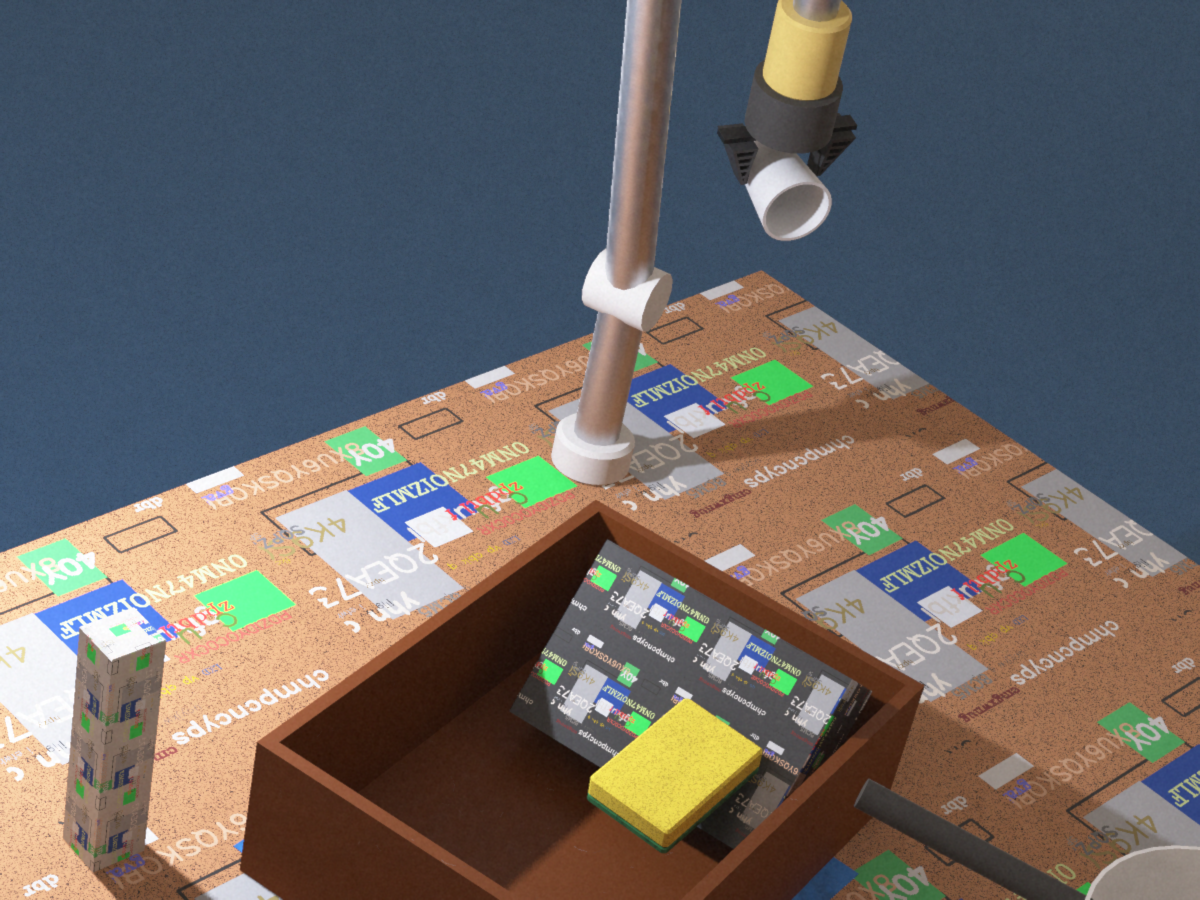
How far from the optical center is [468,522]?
2166mm

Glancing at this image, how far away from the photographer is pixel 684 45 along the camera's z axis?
467.4cm

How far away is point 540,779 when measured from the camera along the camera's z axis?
1.920 meters

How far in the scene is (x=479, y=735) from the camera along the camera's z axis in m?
1.948

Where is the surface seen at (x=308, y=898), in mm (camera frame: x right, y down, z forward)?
(-198, 305, 1763)

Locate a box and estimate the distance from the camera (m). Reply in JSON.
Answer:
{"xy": [673, 656], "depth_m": 1.883}

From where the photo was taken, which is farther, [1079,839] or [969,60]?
[969,60]

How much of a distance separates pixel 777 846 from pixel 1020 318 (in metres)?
2.431

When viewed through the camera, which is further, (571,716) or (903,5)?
(903,5)

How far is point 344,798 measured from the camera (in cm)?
169.8

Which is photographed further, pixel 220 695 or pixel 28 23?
pixel 28 23

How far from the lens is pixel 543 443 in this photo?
2279mm

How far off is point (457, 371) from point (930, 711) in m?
1.713

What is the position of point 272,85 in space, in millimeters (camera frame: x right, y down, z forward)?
(-541, -602, 4278)

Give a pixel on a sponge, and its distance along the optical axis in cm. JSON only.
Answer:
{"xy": [674, 775], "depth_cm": 179.7}

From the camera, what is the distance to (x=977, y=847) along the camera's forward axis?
5.763ft

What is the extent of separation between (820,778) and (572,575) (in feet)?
1.025

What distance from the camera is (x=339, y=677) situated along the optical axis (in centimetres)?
197.9

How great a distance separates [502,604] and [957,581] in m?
0.476
